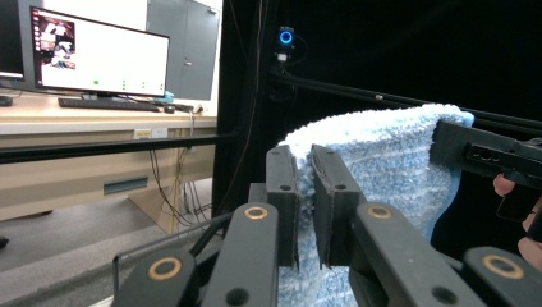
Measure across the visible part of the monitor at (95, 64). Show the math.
Real size: about 35.9 cm
Edge pixels: (92, 93), (101, 22)
Size in the image = sqrt((101 - 92)^2 + (93 - 22)^2) = 72 px
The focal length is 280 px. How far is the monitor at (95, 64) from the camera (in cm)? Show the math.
Distance from the camera = focal length * real size / size in the image = 280 * 35.9 / 72 = 139.6 cm
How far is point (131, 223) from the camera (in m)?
1.72
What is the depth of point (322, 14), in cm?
121.6
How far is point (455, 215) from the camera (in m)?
0.94
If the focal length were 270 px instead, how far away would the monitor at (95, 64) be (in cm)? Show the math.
Distance from the camera = focal length * real size / size in the image = 270 * 35.9 / 72 = 134.6 cm
